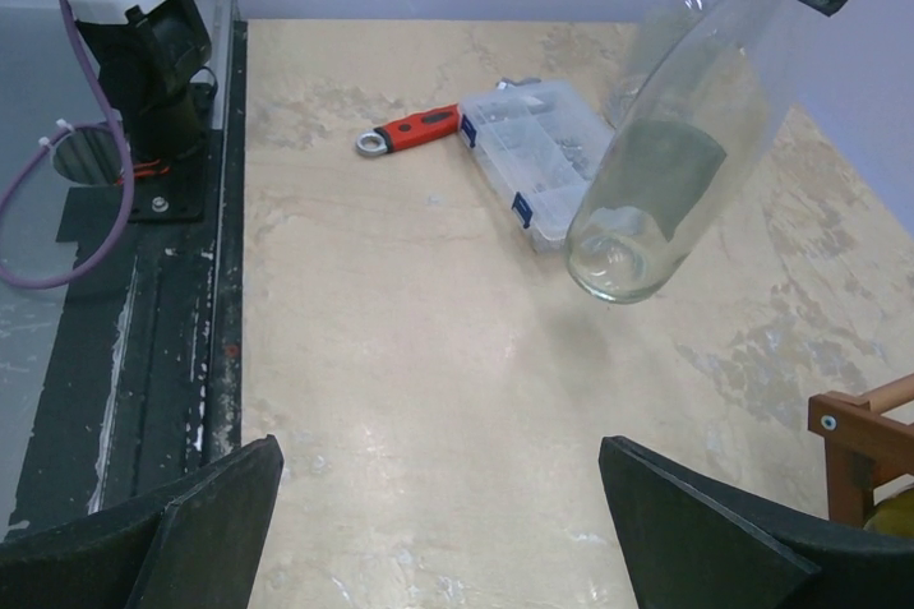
Exercise: find the lateral displacement from the fingertips to the bottle near (700, 124). I need it in cm. Answer in JSON. Count left as positive.

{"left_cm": -14.3}

how far ahead of the gripper tips is the bottle near (700, 124) along its axis
I need it in cm. Answer in JSON.

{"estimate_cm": 20.7}

